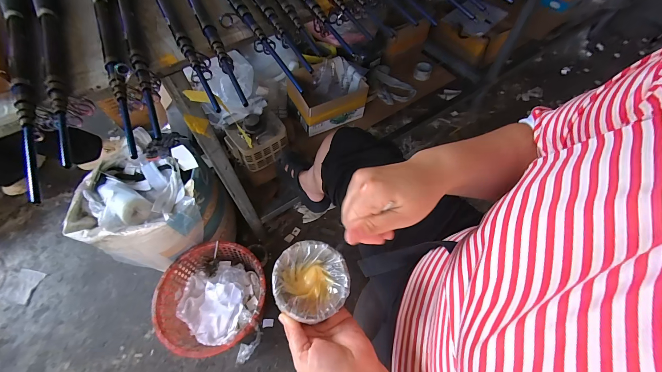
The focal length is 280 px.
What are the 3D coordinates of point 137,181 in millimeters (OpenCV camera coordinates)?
(-545, -12, 785)

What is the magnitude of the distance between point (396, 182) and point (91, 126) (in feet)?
4.661

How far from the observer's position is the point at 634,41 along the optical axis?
1877 millimetres

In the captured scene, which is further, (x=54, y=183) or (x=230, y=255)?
(x=54, y=183)

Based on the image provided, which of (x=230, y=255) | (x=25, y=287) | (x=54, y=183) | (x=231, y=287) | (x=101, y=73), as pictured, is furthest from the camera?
(x=54, y=183)

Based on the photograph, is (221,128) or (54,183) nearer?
(221,128)

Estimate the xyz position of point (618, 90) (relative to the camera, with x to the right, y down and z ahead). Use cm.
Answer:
(24.6, -8.2, 23.9)

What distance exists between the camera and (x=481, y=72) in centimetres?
136.1

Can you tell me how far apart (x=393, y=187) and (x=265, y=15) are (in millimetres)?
354

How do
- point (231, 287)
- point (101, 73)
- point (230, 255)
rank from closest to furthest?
point (101, 73) → point (231, 287) → point (230, 255)

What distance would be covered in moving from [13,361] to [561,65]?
2.826 m

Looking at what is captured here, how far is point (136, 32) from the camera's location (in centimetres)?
40.0

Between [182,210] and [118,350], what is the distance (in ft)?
1.914

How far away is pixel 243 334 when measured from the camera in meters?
0.696

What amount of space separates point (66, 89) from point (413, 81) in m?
1.292

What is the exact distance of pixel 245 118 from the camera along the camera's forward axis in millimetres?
1012

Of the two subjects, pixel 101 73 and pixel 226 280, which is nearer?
pixel 101 73

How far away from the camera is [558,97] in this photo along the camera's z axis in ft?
5.244

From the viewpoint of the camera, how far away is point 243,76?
1.005 metres

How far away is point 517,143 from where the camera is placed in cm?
32.3

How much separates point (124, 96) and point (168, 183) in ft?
1.562

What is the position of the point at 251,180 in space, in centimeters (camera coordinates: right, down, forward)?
(-30.8, -2.2, 107.9)

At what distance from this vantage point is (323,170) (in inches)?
21.71
